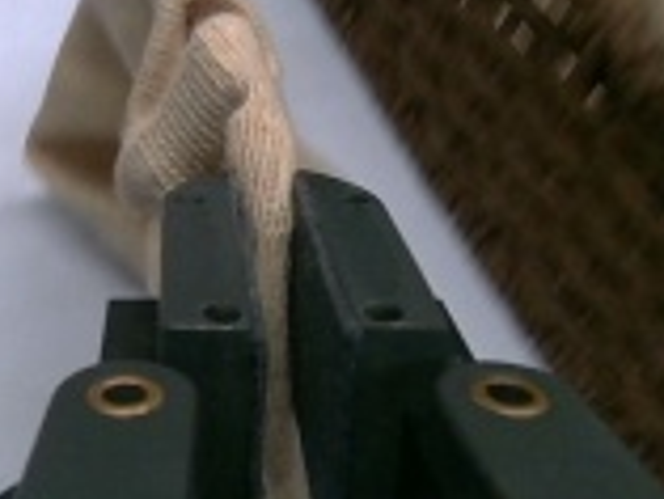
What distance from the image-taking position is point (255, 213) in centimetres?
10.9

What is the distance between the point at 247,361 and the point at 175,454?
1.7 cm

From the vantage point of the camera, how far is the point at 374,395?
0.081 metres

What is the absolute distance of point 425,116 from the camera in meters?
0.229

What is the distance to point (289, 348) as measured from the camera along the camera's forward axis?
0.100 meters

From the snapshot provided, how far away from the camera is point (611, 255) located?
0.616 ft

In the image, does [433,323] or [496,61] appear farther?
[496,61]

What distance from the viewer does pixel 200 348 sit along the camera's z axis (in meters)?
0.079

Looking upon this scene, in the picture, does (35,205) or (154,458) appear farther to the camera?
(35,205)

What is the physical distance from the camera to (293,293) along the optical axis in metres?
0.099

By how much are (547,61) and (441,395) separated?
12.7 cm

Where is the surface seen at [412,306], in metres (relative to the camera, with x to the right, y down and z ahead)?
(0.007, 0.005, 0.085)

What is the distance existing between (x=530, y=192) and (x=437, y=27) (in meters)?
0.045

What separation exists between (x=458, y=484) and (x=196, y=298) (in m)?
0.028

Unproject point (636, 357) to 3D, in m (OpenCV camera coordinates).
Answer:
(0.057, 0.020, 0.190)

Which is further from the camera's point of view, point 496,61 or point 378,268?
point 496,61

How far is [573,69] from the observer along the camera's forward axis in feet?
0.598

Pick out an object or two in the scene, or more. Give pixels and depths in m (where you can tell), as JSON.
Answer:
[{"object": "beige sock", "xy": [171, 116]}, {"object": "basket wall", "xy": [628, 116], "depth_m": 0.174}]
